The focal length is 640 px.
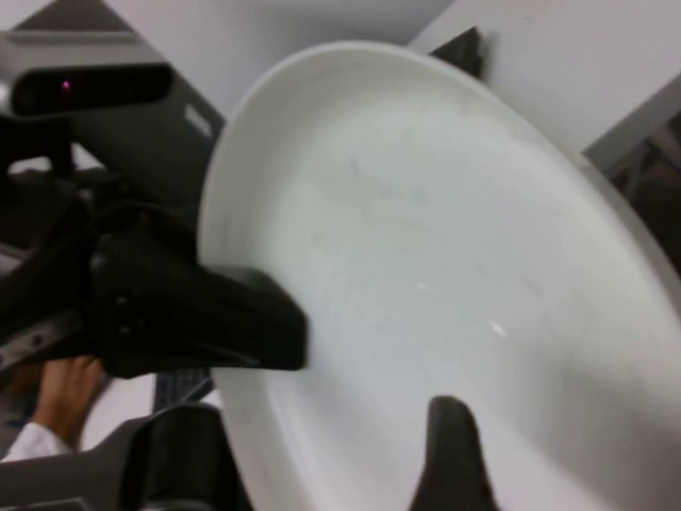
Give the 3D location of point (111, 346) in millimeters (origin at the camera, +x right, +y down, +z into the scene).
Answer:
(-77, 26, 220)

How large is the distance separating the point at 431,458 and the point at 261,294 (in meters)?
0.138

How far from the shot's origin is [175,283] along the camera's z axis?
21.2 cm

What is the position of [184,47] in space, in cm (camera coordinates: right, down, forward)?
(-13.5, -19.5, 57.0)

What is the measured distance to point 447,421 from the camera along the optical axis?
103 mm

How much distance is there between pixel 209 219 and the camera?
0.734 ft

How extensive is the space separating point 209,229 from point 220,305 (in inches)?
1.11

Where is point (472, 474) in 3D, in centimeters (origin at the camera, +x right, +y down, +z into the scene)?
(1.8, 2.8, 8.9)

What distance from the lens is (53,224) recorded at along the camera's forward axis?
0.737 ft

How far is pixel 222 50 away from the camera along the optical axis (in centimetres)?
57.2

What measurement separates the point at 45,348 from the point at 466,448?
0.169 metres

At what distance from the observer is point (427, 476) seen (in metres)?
0.089

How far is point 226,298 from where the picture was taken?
0.216m

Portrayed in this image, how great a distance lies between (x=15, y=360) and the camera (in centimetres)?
21.1

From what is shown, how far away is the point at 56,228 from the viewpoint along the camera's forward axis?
225mm

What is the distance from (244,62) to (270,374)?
0.407 meters
